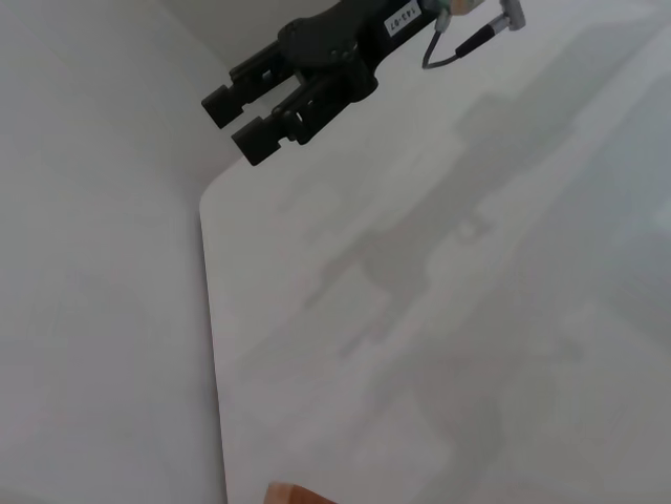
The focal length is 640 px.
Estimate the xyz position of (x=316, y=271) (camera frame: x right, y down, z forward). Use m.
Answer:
(-0.009, 0.013, 0.503)

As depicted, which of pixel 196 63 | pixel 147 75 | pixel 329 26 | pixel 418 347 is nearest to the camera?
pixel 329 26

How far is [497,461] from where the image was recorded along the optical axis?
32.8 centimetres

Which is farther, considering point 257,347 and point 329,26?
point 257,347

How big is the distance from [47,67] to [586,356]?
0.554 metres

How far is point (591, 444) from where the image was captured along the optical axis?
0.303m

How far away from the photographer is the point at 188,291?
0.603 m

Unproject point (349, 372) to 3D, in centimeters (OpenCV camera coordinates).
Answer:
(1.4, 7.8, 42.7)

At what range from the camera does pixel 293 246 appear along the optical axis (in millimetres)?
541

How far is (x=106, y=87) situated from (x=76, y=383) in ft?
1.310

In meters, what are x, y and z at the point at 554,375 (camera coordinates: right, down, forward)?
(0.116, 0.062, 0.332)

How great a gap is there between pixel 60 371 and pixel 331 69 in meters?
0.280

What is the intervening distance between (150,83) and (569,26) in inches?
21.43

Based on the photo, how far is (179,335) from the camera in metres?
0.550

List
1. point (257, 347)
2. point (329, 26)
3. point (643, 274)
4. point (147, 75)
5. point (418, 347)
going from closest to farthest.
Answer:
point (329, 26), point (643, 274), point (418, 347), point (257, 347), point (147, 75)

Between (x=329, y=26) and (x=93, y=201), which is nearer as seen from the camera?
(x=329, y=26)

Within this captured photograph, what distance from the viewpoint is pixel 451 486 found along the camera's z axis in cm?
33.8

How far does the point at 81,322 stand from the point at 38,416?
9.0 centimetres

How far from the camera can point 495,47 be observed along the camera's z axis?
0.489 m

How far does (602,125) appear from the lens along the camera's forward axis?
15.28 inches

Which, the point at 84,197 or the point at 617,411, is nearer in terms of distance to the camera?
the point at 617,411

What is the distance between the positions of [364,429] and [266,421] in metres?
0.090

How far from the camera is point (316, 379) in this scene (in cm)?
44.4
